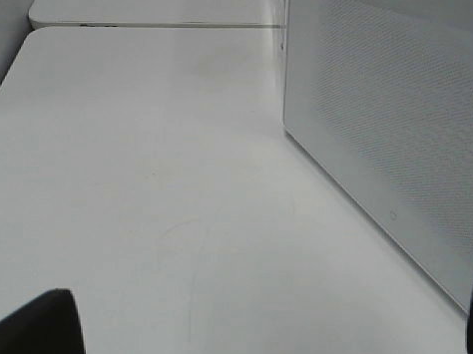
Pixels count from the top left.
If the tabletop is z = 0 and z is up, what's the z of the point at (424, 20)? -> 19.7 cm.
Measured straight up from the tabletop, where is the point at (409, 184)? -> 7.5 cm.
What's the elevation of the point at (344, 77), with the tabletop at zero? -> 11.9 cm.
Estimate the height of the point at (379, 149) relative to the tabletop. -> 8.3 cm.
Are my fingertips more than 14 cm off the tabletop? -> Yes.
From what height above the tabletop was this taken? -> 35.2 cm.
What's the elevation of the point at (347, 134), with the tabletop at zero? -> 7.0 cm.
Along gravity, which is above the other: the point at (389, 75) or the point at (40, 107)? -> The point at (389, 75).
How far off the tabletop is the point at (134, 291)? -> 0.0 cm.
